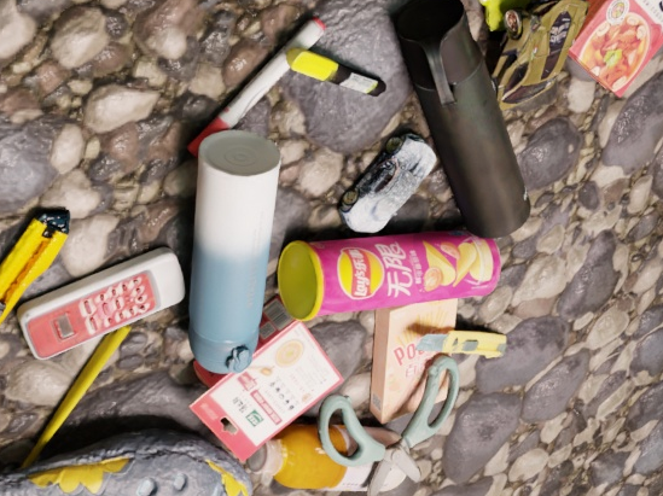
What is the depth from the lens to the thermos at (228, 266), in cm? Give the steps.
Edge pixels: (239, 130), (225, 374)
Real span across the view ≈ 20.2 cm
Apparent span = √((239 - 225)² + (374 - 130)²) = 244 px
Focal length ≈ 1110 px
Depth = focal length × real span / apparent span = 1110 × 20.2 / 244 = 91.9 cm
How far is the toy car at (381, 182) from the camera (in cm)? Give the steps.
Edge pixels: (423, 138), (349, 229)
Real span across the view ≈ 10.6 cm
Apparent span = √((423 - 349)² + (229 - 138)²) = 117 px
Depth = focal length × real span / apparent span = 1110 × 10.6 / 117 = 100.6 cm
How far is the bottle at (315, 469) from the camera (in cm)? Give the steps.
Edge pixels: (246, 461), (375, 468)
Real span across the view ≈ 13.3 cm
Apparent span = √((375 - 246)² + (468 - 461)²) = 129 px
Depth = focal length × real span / apparent span = 1110 × 13.3 / 129 = 114.4 cm
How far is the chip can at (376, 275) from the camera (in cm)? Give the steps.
Edge pixels: (277, 282), (501, 267)
Real span across the view ≈ 20.9 cm
Apparent span = √((501 - 277)² + (282 - 267)²) = 225 px
Depth = focal length × real span / apparent span = 1110 × 20.9 / 225 = 103.1 cm
